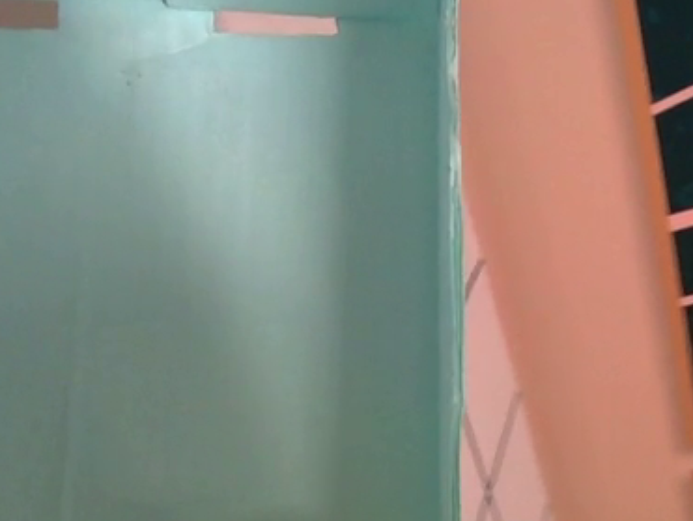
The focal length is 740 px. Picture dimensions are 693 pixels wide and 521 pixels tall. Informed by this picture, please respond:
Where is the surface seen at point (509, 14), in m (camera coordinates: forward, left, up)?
(0.417, -0.092, 0.139)

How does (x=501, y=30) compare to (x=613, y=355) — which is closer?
(x=501, y=30)

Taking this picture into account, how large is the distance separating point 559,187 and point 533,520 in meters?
0.222

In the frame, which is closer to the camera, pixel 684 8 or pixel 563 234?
pixel 684 8

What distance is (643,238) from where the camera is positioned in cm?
44.4

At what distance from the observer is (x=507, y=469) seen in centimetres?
44.2

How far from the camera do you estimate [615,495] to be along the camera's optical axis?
1.750ft

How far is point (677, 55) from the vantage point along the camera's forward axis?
395mm

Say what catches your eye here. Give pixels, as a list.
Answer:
- paper box [135, 316]

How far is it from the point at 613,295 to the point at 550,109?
0.425 ft

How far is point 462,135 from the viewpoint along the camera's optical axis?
1.484ft

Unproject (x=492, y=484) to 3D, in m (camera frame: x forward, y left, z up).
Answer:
(0.413, -0.084, -0.129)

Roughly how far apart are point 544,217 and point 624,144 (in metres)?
0.067

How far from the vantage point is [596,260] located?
1.511 ft

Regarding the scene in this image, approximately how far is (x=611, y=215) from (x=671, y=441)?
17.9 centimetres

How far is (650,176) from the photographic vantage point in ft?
1.400

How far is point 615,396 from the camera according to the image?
0.497m

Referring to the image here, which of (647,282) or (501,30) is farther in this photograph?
(647,282)
